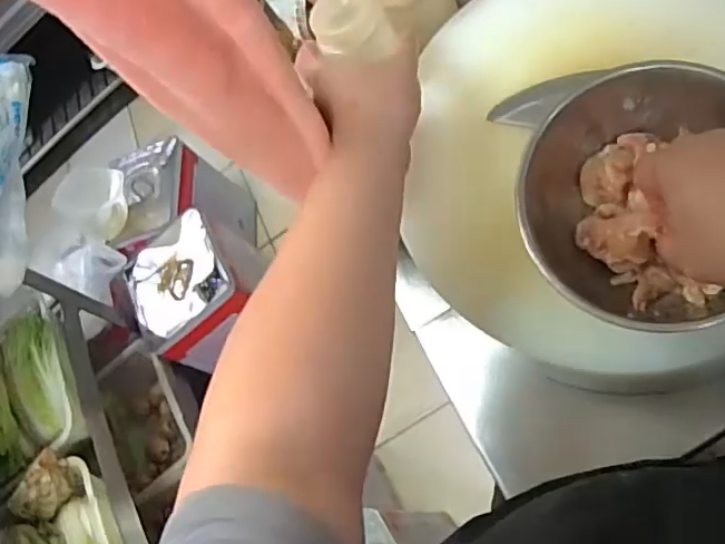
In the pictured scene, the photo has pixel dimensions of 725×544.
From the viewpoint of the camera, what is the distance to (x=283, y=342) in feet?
1.158

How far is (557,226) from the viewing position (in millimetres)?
415

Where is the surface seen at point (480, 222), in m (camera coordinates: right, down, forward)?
(0.082, -0.034, 0.471)

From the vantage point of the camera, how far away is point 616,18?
0.474 metres

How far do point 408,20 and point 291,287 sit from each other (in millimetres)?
260

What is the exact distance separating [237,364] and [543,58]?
323 mm

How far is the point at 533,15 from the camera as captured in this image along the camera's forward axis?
50.6 cm

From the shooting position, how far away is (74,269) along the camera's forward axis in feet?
4.698

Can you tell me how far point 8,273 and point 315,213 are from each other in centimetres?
72.4

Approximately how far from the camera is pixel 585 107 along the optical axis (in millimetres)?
426

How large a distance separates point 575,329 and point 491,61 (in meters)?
0.225

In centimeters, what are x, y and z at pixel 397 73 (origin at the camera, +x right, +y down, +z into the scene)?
(2.1, -13.0, 43.9)

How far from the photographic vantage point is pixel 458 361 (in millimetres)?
569

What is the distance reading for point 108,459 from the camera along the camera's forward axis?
104.7cm

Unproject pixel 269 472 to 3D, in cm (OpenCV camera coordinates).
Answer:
(-4.7, 9.5, 31.7)

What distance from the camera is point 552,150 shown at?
1.362ft
